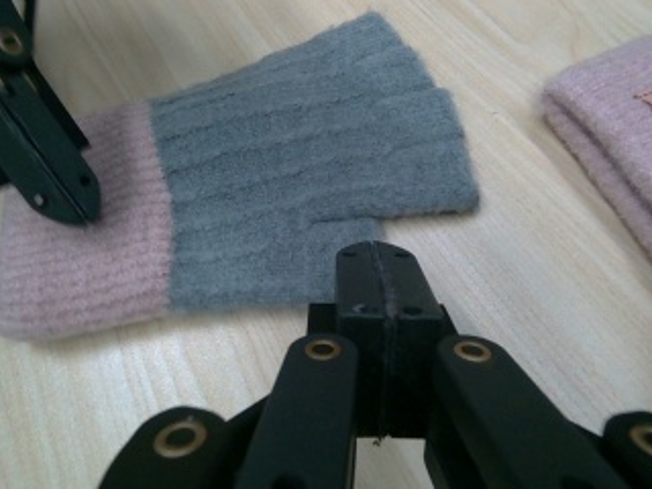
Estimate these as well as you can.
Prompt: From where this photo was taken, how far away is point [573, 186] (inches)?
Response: 5.7

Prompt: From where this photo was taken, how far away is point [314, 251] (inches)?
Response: 5.3

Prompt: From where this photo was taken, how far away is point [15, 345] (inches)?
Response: 5.5

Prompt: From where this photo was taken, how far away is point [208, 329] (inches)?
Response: 5.3

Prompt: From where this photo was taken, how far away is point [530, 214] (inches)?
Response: 5.6

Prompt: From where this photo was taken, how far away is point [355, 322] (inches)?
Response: 2.9

